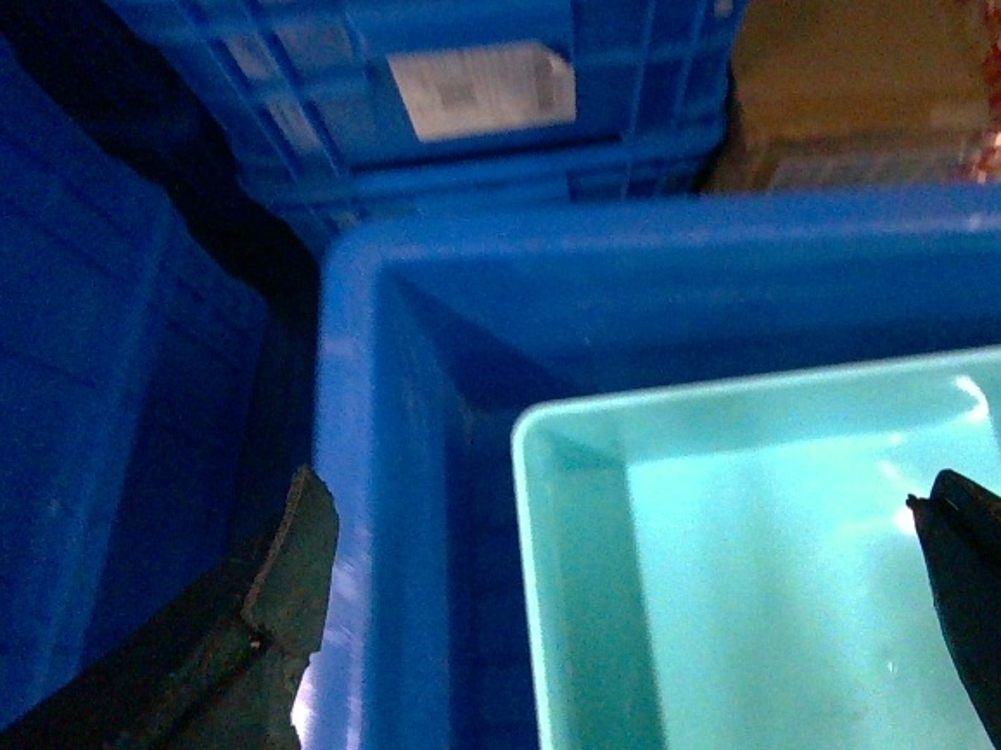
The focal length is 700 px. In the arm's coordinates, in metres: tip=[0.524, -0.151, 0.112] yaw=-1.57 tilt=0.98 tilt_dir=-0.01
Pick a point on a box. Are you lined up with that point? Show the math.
Box: pixel (728, 584)
Going straight down, the gripper lands at: (595, 630)
Error right in the picture ≈ 0.066 m
Error up in the picture ≈ 0.019 m
Picture right, in the arm's axes = (cos(yaw), sin(yaw)) = (cos(-1.57), sin(-1.57)) = (0.001, -1.000)
Picture up, in the arm's axes = (-sin(yaw), cos(yaw)) = (1.000, 0.001)
Move = error right * picture right + error up * picture up = 0.066 * (0.001, -1.000) + 0.019 * (1.000, 0.001) = (0.019, -0.066) m
Target = tip + move = (0.524, -0.151) + (0.019, -0.066) = (0.543, -0.217) m
Length of the move = sqrt(0.019^2 + (-0.066)^2) = 0.069 m
Lined up (within 0.02 m)? 0.069 >= 0.02, so no
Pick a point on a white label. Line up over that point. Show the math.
White label: pixel (497, 88)
Going straight down, the gripper lands at: (595, 630)
Error right in the picture ≈ -0.044 m
Error up in the picture ≈ 0.276 m
Picture right, in the arm's axes = (cos(yaw), sin(yaw)) = (cos(-1.57), sin(-1.57)) = (0.001, -1.000)
Picture up, in the arm's axes = (-sin(yaw), cos(yaw)) = (1.000, 0.001)
Move = error right * picture right + error up * picture up = -0.044 * (0.001, -1.000) + 0.276 * (1.000, 0.001) = (0.276, 0.044) m
Target = tip + move = (0.524, -0.151) + (0.276, 0.044) = (0.800, -0.107) m
Length of the move = sqrt(0.276^2 + 0.044^2) = 0.279 m
Lined up before moving (within 0.02 m)? 0.279 >= 0.02, so no
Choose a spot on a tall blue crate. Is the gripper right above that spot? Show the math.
Tall blue crate: pixel (121, 318)
Going straight down, the gripper lands at: (595, 630)
Error right in the picture ≈ -0.265 m
Error up in the picture ≈ 0.174 m
Picture right, in the arm's axes = (cos(yaw), sin(yaw)) = (cos(-1.57), sin(-1.57)) = (0.001, -1.000)
Picture up, in the arm's axes = (-sin(yaw), cos(yaw)) = (1.000, 0.001)
Move = error right * picture right + error up * picture up = -0.265 * (0.001, -1.000) + 0.174 * (1.000, 0.001) = (0.174, 0.265) m
Target = tip + move = (0.524, -0.151) + (0.174, 0.265) = (0.698, 0.114) m
Length of the move = sqrt(0.174^2 + 0.265^2) = 0.317 m
Lined up (within 0.02 m)? 0.317 >= 0.02, so no
